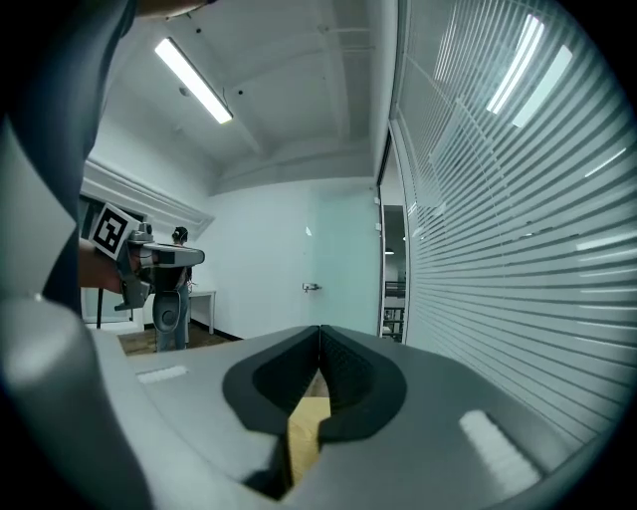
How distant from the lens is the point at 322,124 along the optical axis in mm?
1993

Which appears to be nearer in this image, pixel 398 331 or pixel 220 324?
pixel 398 331

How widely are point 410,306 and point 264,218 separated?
211.6 cm

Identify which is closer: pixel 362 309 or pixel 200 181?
pixel 362 309

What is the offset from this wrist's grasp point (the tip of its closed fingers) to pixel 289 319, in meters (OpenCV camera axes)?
(-0.396, 0.798, 1.700)

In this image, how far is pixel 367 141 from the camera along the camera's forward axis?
201.9 centimetres

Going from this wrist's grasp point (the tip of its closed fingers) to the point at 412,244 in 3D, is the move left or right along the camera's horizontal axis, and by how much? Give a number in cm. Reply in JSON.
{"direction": "right", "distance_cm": 49.8}

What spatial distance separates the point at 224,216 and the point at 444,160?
9.715ft

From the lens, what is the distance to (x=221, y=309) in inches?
81.97

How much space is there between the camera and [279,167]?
7.517 feet

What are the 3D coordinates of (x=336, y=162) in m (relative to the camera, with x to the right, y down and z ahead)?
(0.237, -1.325, 2.051)

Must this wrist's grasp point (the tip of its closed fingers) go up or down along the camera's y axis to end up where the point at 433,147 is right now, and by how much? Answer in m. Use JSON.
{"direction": "up", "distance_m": 0.488}

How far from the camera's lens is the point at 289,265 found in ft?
6.334

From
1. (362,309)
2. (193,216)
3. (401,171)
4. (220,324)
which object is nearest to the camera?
(401,171)

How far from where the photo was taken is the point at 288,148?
2.349 metres

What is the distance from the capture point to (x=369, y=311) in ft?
5.223

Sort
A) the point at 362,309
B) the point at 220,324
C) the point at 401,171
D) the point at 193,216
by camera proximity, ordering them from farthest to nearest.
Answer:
the point at 193,216 > the point at 220,324 > the point at 362,309 > the point at 401,171

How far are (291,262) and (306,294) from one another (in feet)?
1.482

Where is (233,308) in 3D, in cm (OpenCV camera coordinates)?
(-132.3, 84.9, 202.9)

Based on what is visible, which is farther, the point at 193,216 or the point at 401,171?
the point at 193,216

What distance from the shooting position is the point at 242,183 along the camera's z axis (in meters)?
2.441

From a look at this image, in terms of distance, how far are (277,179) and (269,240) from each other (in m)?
1.014

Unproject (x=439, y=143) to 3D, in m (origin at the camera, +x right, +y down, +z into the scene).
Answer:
(0.462, -0.423, 0.423)

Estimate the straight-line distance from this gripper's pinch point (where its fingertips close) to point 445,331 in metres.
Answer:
0.578

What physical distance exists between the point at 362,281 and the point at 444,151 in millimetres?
1443

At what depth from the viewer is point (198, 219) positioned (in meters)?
2.500

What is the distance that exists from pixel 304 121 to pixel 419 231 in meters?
2.461
